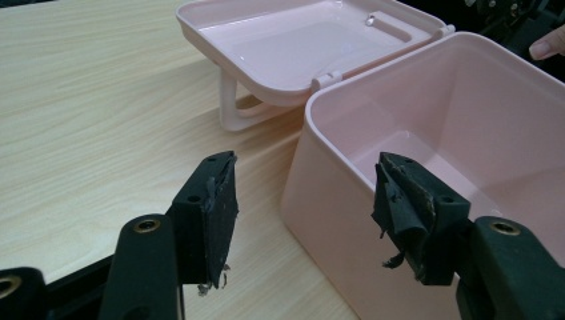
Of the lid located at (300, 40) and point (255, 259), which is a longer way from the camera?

The lid located at (300, 40)

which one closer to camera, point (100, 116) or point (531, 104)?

Point (531, 104)

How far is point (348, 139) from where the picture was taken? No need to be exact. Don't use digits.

Eleven inches

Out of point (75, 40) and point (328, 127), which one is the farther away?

Point (75, 40)

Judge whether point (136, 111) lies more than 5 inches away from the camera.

Yes

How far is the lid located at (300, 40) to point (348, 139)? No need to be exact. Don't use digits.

Four inches

